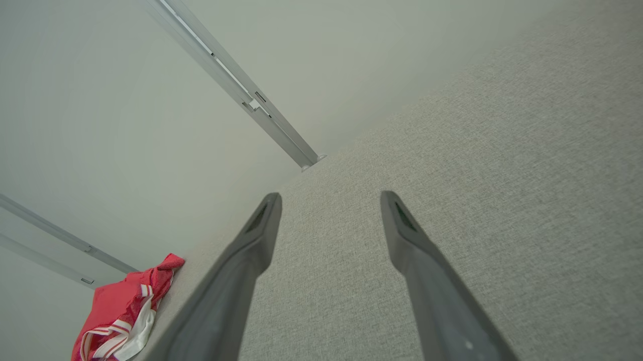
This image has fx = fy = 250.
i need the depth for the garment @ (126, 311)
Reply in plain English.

Looks like 40.8 cm.

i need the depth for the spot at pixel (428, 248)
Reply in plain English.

Looks like 7.7 cm.

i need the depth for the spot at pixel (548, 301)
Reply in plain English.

Looks like 13.5 cm.

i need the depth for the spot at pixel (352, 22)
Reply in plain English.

Looks like 57.8 cm.

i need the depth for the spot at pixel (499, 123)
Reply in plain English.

Looks like 24.0 cm.

